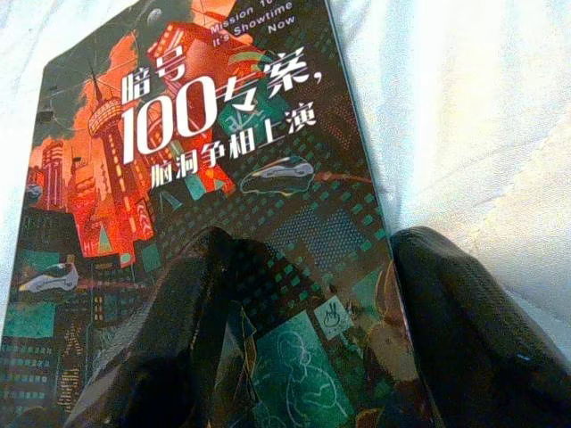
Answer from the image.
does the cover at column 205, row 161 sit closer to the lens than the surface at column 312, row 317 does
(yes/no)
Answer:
No
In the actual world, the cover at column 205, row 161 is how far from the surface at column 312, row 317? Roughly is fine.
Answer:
~6 centimetres
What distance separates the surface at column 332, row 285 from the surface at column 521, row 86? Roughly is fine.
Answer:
~7 centimetres
